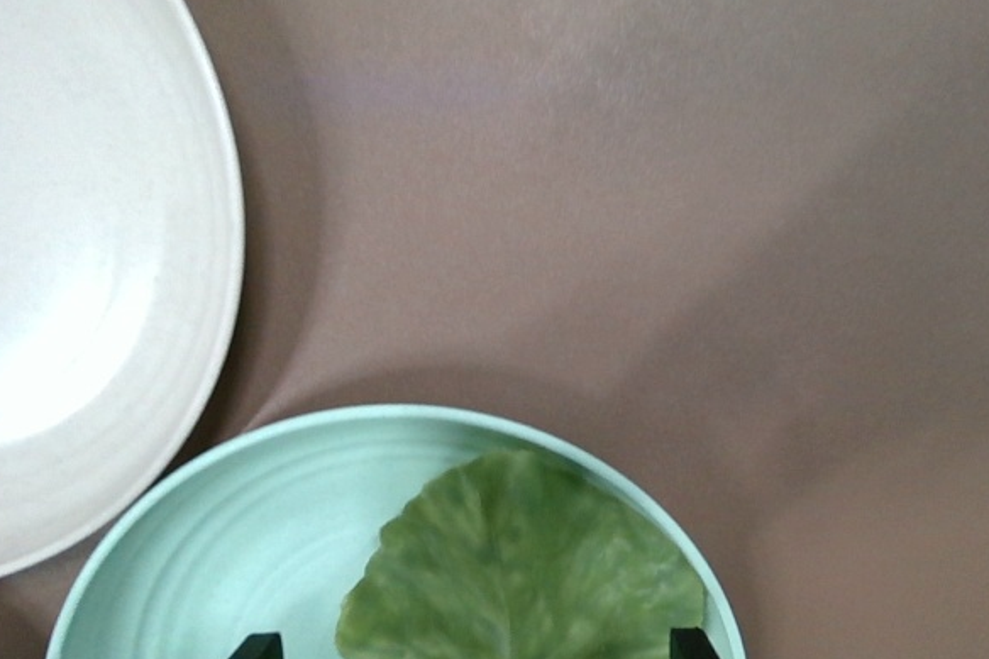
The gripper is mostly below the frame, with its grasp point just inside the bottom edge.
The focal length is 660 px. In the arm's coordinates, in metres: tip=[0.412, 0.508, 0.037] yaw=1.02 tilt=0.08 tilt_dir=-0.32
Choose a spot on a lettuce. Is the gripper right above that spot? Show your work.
Lettuce: pixel (520, 592)
Going straight down, the gripper lands at: (479, 629)
Error right in the picture ≈ 0.010 m
Error up in the picture ≈ 0.010 m
Picture right, in the arm's axes = (cos(yaw), sin(yaw)) = (cos(1.02), sin(1.02)) = (0.523, 0.852)
Picture up, in the arm's axes = (-sin(yaw), cos(yaw)) = (-0.852, 0.523)
Move = error right × picture right + error up × picture up = 0.010 × (0.523, 0.852) + 0.010 × (-0.852, 0.523) = (-0.003, 0.014) m
New position = tip + move = (0.412, 0.508) + (-0.003, 0.014) = (0.409, 0.522) m
Distance to move = √((-0.003)² + 0.014²) = 0.014 m
Lined up (within 0.02 m)? 0.014 < 0.02, so yes
